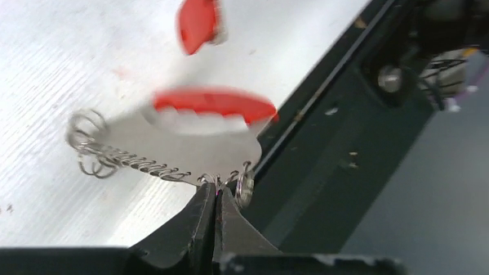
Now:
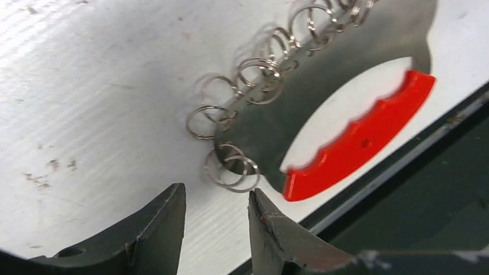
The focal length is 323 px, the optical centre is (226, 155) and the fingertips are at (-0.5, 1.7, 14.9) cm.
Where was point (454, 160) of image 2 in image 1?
[299, 145]
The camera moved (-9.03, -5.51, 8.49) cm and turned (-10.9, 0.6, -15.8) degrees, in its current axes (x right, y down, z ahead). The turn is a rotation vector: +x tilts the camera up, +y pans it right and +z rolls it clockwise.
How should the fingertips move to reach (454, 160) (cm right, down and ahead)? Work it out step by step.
Same point in image 1: (299, 145)
Lens distortion: small
Without the rotation = (299, 145) rotated by (10.9, -0.6, 15.8) degrees = (305, 104)
Parallax in x = 305 − 454 = -149 px
Pixels from centre = 305 − 226 = 79 px
Depth = (focal length × move right − pixels from centre × move ahead) ÷ parallax = (323 × (-9.03) − 79 × 8.49) ÷ (-149) = (-2916.69 − 670.71) ÷ (-149) = -3587.4 ÷ (-149) = 24.1 cm
Right of the camera ≈ 17.3 cm
Down from the camera ≈ 0.4 cm
From the fingertips = (right, down, depth) − fingertips = (17.3, 0.4, 24.1) − (-0.5, 1.7, 14.9) = (17.8, -1.3, 9.2) cm
Between the fingers? no
